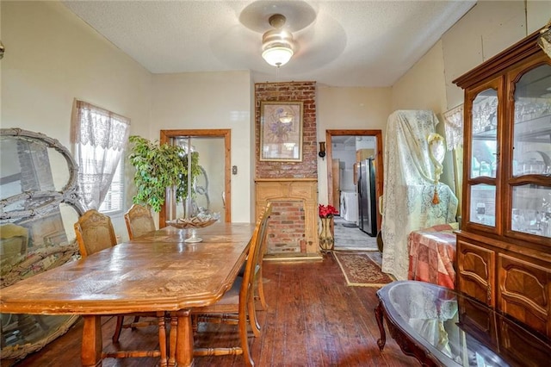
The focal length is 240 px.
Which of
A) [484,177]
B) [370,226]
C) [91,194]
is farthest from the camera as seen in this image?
[370,226]

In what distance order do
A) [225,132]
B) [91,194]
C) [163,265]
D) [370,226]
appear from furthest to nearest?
[370,226]
[225,132]
[91,194]
[163,265]

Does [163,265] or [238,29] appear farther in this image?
[238,29]

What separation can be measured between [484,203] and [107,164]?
364 centimetres

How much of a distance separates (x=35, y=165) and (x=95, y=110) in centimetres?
92

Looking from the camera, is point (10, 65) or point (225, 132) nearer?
point (10, 65)

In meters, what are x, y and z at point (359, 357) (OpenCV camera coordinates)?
(0.59, 1.22, 1.72)

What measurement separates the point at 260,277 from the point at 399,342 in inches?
50.9

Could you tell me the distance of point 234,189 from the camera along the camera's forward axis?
12.4ft

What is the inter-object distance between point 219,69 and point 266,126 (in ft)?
3.76

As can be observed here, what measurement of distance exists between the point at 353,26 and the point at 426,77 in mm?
1424

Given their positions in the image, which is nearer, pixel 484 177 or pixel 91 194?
pixel 484 177

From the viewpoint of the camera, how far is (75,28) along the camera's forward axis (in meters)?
2.53

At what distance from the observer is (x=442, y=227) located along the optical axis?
2.55 metres

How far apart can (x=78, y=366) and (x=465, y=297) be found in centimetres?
267

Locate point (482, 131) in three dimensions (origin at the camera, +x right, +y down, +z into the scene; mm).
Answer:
(1473, -371, 1739)

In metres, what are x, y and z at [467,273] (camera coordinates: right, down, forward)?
(1.38, 0.65, 1.75)

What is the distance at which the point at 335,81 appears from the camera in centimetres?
423

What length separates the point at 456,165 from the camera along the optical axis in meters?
2.82

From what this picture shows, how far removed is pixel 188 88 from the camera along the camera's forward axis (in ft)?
12.7

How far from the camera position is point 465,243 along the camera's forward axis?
5.83ft

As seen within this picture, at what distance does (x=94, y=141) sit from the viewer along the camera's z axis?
268 centimetres

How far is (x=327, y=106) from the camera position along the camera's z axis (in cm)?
451
